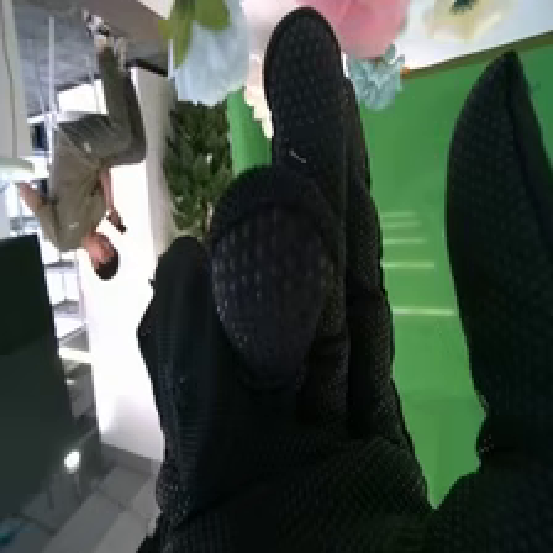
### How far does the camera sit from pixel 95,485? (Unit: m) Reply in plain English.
Pixel 95,485 sits 3.01 m from the camera.

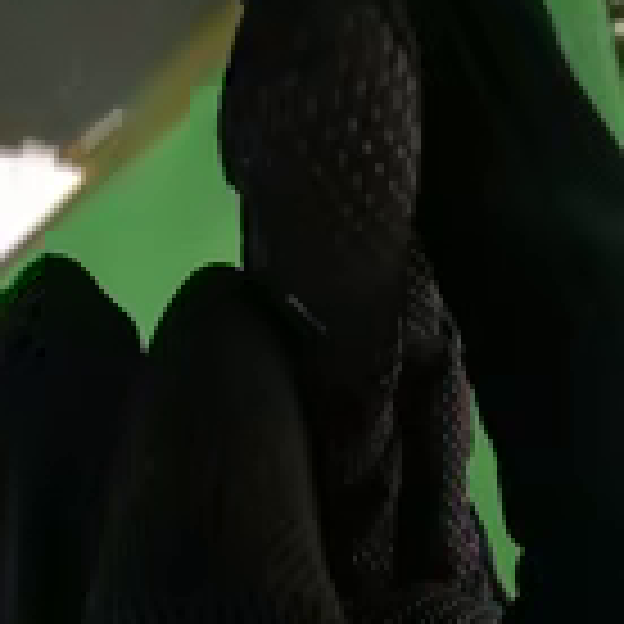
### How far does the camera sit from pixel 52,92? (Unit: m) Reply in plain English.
Pixel 52,92 sits 0.21 m from the camera.

